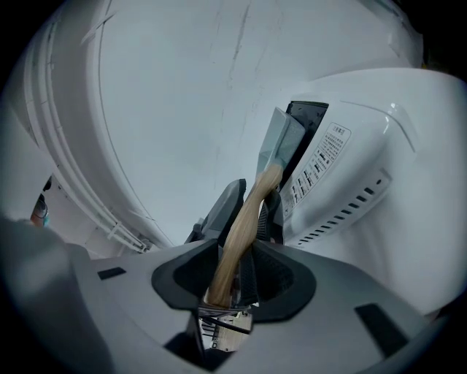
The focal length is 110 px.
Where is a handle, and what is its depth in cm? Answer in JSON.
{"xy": [242, 234], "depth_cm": 7.4}
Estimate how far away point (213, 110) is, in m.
0.453
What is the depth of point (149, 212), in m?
1.287
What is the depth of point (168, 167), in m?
0.730
